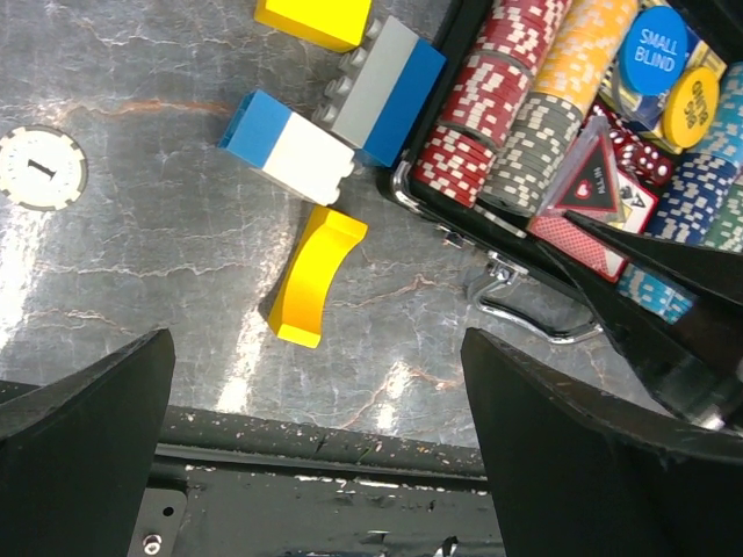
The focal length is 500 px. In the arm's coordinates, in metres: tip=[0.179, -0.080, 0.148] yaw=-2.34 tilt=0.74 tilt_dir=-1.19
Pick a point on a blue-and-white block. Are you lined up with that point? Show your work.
Blue-and-white block: pixel (303, 159)
Spot straight below the gripper: (230, 261)
Gap right in the picture ~ 0.032 m
Gap up in the picture ~ 0.055 m
Picture right, in the arm's axes = (cos(yaw), sin(yaw)) = (cos(-2.34), sin(-2.34)) = (-0.696, -0.718)
Picture up, in the arm's axes = (-sin(yaw), cos(yaw)) = (0.718, -0.696)
Move = gap right * picture right + gap up * picture up = 0.032 * (-0.696, -0.718) + 0.055 * (0.718, -0.696) = (0.017, -0.061) m
Target = tip + move = (0.179, -0.080) + (0.017, -0.061) = (0.196, -0.141) m
Distance to move = sqrt(0.017**2 + (-0.061)**2) = 0.063 m
Lined up (within 0.02 m)? 0.063 >= 0.02, so no
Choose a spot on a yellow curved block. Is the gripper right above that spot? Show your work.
Yellow curved block: pixel (334, 232)
Spot straight below the gripper: (230, 261)
Gap right in the picture ~ 0.053 m
Gap up in the picture ~ 0.015 m
Picture right, in the arm's axes = (cos(yaw), sin(yaw)) = (cos(-2.34), sin(-2.34)) = (-0.696, -0.718)
Picture up, in the arm's axes = (-sin(yaw), cos(yaw)) = (0.718, -0.696)
Move = gap right * picture right + gap up * picture up = 0.053 * (-0.696, -0.718) + 0.015 * (0.718, -0.696) = (-0.026, -0.048) m
Target = tip + move = (0.179, -0.080) + (-0.026, -0.048) = (0.153, -0.128) m
Distance to move = sqrt((-0.026)**2 + (-0.048)**2) = 0.055 m
Lined up (within 0.02 m)? 0.055 >= 0.02, so no
